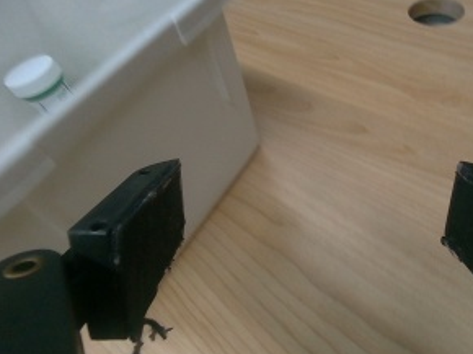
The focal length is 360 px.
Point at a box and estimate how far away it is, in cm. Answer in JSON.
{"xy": [128, 26], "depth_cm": 25.3}
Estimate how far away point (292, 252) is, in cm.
21.2
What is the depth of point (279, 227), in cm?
22.3
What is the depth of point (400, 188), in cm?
22.5
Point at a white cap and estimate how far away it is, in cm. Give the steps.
Location: (35, 75)
Opposite edges: (10, 90), (56, 63)
Span in the image = sqrt((56 - 10)**2 + (90 - 63)**2) = 53 px
True span ~ 4.0 cm
Distance from the camera = focal length * true span / span in the image = 360 * 4.0 / 53 = 27.2 cm
